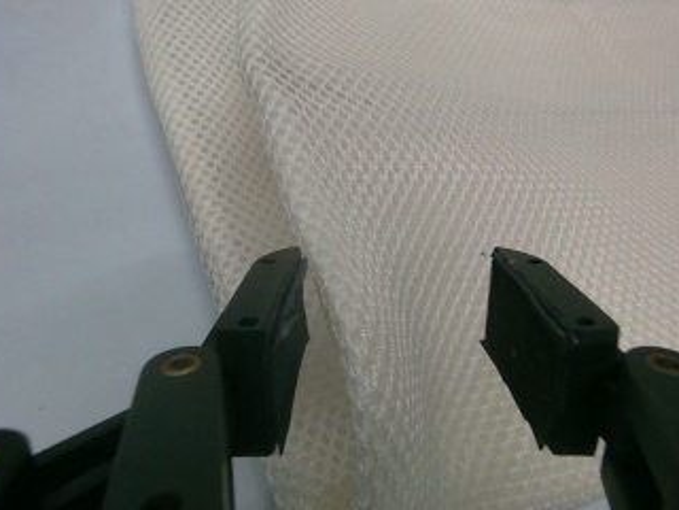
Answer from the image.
What is the true 3D distance from the point at <652, 52> to the point at <281, 120>?
Answer: 21.7 cm
In this picture, how far from the camera is the point at <646, 355>?
Answer: 6.7 cm
Given 30 cm, is the point at <281, 120> nearer the camera than that?
Answer: Yes
please estimate depth for the point at <196, 96>
Answer: 16.2 cm
Looking at this photo, what's the depth of the point at <465, 262>?
Answer: 14.5 cm
Is the camera closer to the point at <652, 52> than to the point at <382, 362>?
Answer: No
Could you estimate how far the point at <486, 166> is from the camera?
Answer: 16.9 cm
